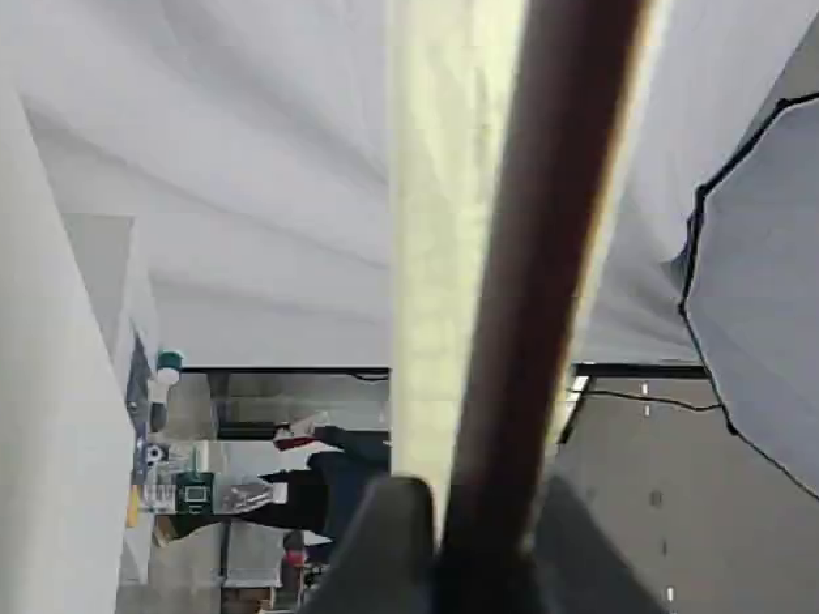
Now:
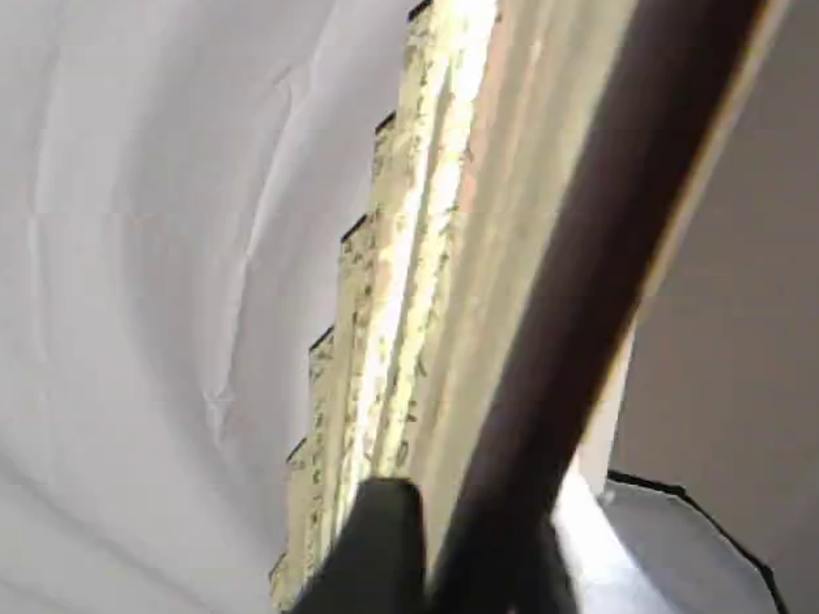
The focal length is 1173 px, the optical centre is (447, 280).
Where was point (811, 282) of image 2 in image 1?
out of view
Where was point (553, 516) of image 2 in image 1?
on the gripper
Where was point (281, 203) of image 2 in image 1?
out of view
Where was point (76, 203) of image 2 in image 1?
out of view
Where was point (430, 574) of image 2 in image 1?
on the gripper
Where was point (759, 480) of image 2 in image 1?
out of view
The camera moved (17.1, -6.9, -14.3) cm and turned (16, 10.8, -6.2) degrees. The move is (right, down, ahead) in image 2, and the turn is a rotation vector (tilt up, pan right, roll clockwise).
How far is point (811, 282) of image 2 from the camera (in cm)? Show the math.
Same point in image 1: out of view, so can't triangulate
Depth by eye ≈ 335.9 cm
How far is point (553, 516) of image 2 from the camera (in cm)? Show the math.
Same point in image 1: it moves with the camera, so can't triangulate
Depth by eye ≈ 10.3 cm
